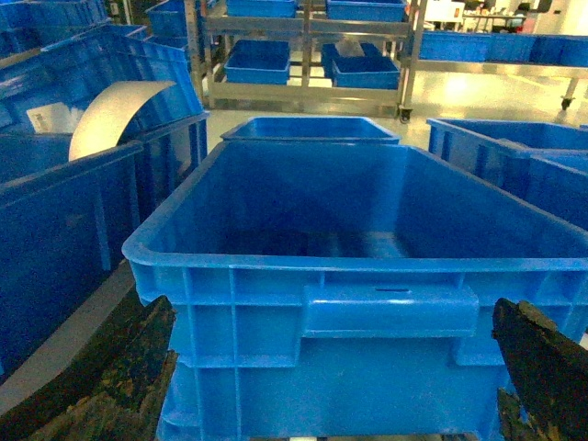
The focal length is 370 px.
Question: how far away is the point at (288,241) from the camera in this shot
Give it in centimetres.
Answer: 62.0 cm.

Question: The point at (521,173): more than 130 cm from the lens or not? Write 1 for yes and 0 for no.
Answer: 0

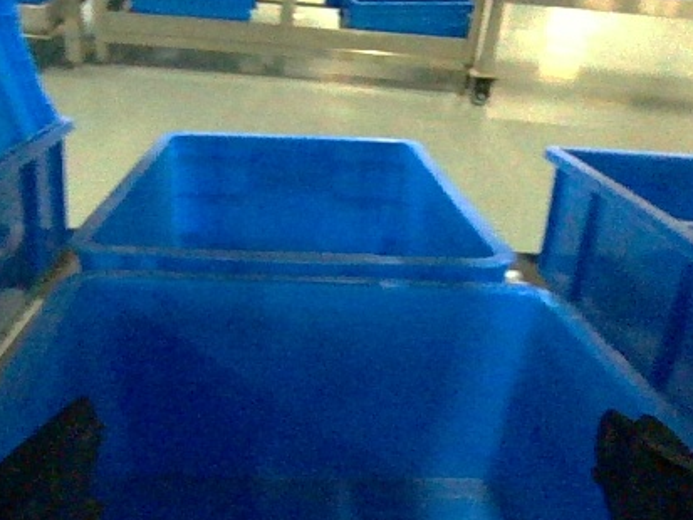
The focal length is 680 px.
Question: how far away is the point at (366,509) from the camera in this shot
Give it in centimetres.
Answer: 46.9 cm.

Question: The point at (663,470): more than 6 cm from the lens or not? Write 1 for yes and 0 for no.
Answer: 1

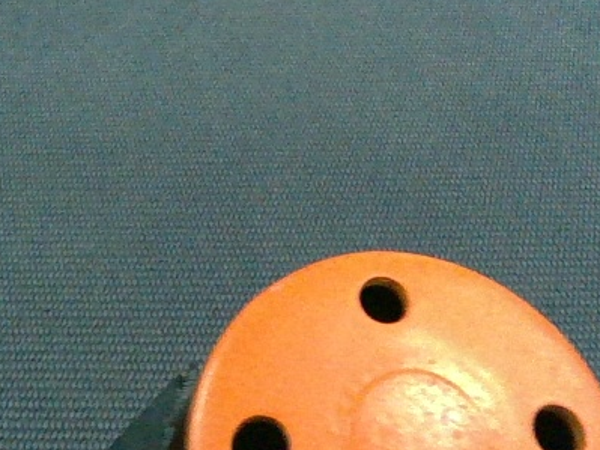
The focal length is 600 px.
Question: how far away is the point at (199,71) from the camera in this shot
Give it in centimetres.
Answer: 22.1 cm.

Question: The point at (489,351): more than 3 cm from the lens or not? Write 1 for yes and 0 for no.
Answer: 1

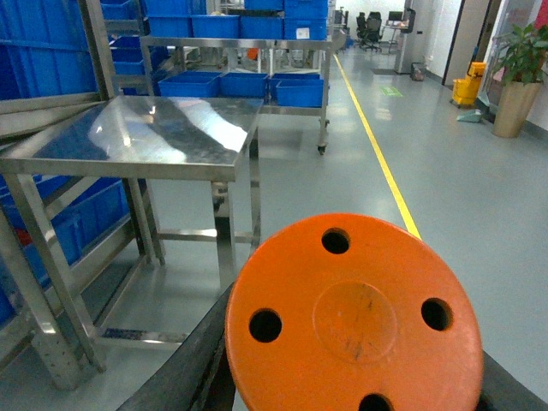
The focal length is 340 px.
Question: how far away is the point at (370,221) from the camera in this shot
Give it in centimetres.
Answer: 7.0 cm.

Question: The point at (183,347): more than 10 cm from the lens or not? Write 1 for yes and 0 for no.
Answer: 0

